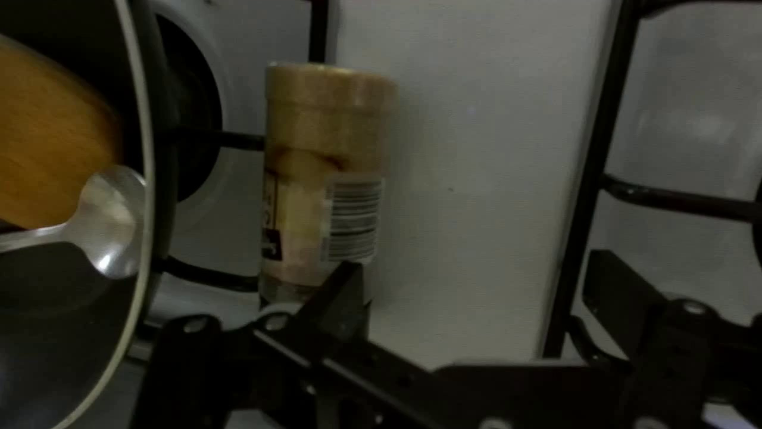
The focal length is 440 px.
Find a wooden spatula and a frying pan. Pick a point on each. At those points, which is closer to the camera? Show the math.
Wooden spatula: pixel (59, 121), depth: about 16.3 cm
Frying pan: pixel (69, 310), depth: about 19.1 cm
Depths: 16.3 < 19.1
Answer: wooden spatula
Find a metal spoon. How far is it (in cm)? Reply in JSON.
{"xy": [104, 225], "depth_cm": 16.0}
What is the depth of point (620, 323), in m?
0.136
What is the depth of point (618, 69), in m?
0.155
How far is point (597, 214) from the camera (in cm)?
17.2
